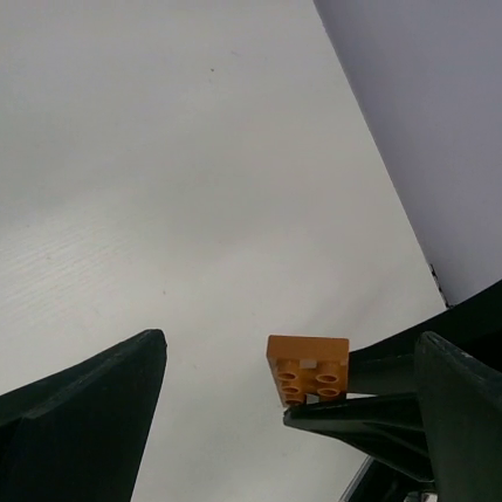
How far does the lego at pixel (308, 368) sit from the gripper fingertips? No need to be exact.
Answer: 0.03 meters
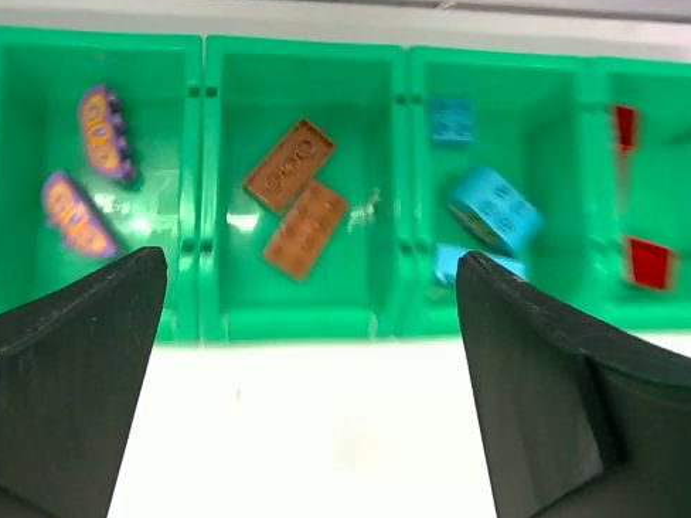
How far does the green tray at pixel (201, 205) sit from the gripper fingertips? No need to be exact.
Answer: 0.16 meters
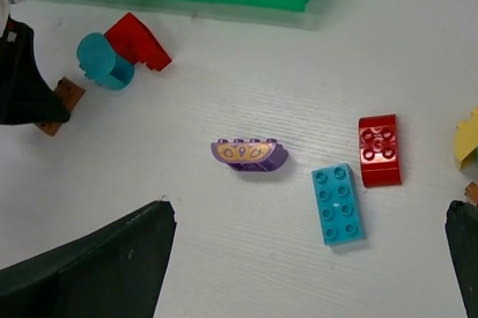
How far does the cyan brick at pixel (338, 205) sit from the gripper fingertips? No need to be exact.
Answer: 0.23 meters
